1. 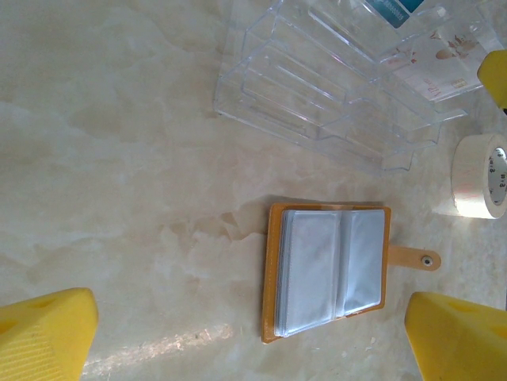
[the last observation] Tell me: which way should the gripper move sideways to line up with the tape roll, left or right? right
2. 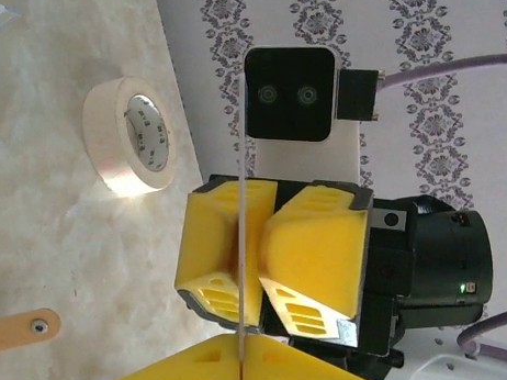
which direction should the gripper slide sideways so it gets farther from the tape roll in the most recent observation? right
